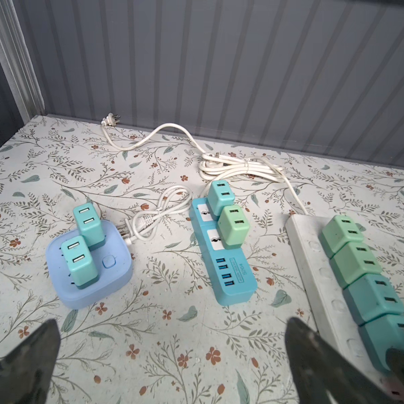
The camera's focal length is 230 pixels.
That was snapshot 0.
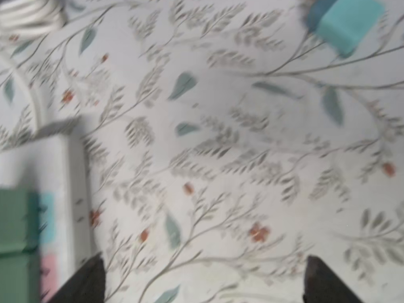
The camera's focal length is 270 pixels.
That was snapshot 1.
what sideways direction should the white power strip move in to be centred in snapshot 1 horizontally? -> Right.
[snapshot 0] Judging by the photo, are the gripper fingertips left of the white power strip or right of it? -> Left.
